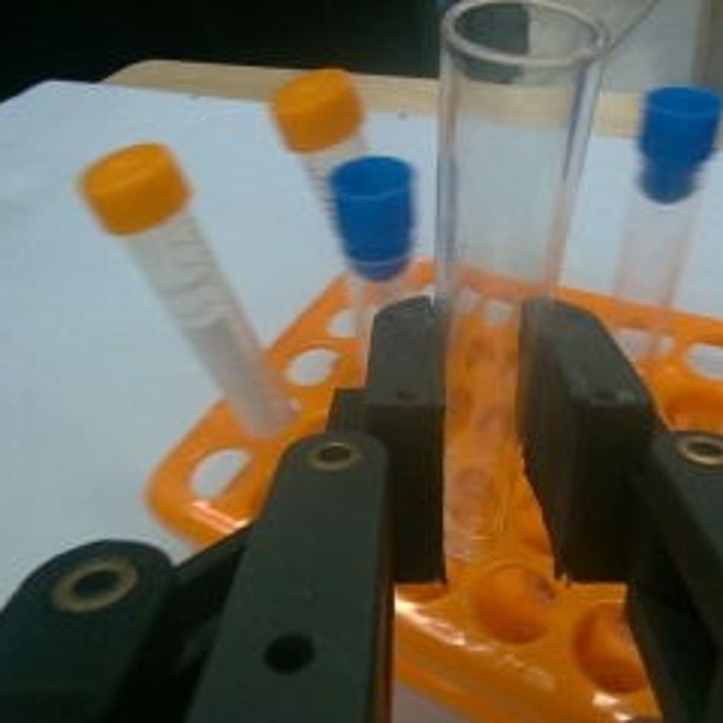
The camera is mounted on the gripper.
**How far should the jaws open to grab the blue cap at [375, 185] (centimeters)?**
1.4

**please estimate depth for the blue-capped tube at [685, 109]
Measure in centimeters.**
12.7

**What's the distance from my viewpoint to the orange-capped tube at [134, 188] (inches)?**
5.3

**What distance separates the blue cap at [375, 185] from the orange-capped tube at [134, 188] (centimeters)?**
5.4

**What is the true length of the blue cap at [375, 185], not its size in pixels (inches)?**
0.9

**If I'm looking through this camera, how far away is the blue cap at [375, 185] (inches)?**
4.7

